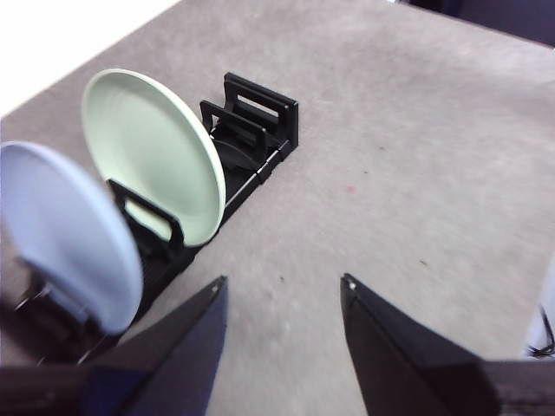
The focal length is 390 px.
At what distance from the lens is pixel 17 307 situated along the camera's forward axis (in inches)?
16.64

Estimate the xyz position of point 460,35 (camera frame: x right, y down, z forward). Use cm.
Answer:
(32.2, -31.7, 72.2)

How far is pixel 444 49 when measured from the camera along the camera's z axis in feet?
2.288

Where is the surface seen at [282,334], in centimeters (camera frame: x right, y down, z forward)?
(-0.2, 13.3, 41.3)

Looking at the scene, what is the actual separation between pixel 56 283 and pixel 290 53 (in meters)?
0.526

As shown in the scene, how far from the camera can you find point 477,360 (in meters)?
0.074

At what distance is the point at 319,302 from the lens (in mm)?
434

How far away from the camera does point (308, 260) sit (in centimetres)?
46.5

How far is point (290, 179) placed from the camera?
0.538 meters

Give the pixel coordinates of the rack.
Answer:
[255,116]

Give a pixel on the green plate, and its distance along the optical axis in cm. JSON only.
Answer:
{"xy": [152, 152], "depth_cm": 44.4}

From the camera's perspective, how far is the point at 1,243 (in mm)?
495

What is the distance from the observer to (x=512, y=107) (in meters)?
0.608

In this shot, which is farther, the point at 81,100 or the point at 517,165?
the point at 81,100

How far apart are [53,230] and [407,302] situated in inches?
15.01

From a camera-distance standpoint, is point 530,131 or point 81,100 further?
point 81,100

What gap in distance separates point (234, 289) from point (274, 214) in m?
0.112

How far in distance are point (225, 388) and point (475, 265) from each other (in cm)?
30.6

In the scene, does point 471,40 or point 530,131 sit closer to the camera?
point 530,131
